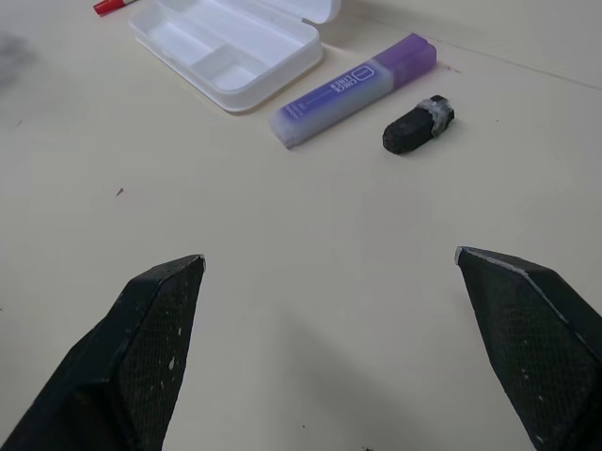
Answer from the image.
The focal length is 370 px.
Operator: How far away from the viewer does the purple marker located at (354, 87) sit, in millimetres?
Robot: 226 millimetres
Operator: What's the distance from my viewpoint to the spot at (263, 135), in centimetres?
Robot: 24.5 centimetres
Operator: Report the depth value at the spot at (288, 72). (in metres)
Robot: 0.265 metres
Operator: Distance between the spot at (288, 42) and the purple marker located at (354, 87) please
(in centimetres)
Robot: 10.4 centimetres
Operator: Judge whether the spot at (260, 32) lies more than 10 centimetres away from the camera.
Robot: Yes
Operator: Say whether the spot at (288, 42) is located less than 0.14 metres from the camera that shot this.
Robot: No
